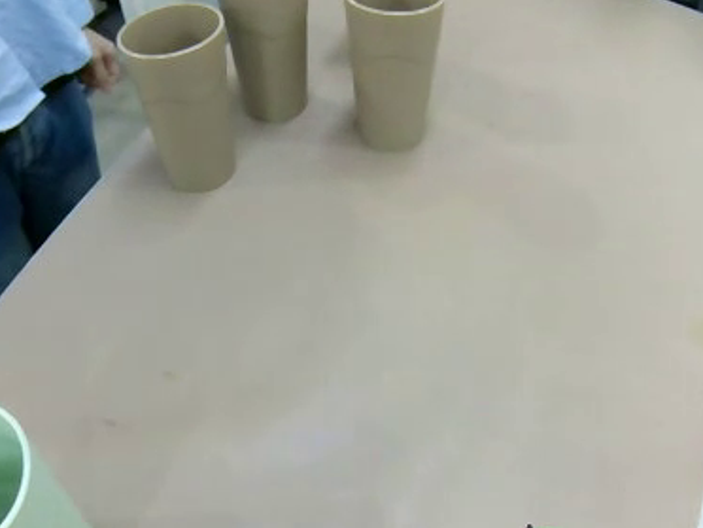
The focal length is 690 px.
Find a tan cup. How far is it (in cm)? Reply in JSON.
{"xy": [163, 74], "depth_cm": 50.7}
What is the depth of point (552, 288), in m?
0.535
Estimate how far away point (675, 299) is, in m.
0.516
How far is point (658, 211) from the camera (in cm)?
57.2
